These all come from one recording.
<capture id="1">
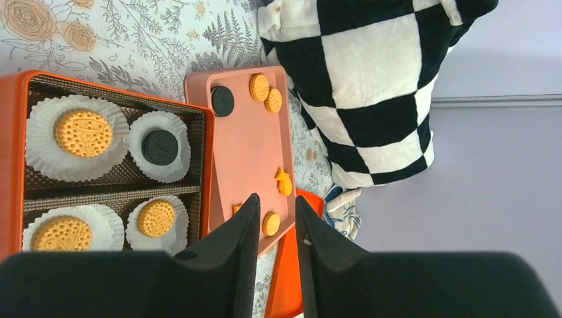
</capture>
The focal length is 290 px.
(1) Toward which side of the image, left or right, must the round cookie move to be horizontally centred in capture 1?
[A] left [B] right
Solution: B
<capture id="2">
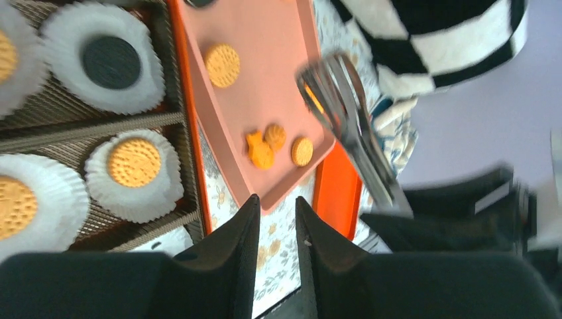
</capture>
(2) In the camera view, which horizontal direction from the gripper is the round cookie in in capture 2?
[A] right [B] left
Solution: B
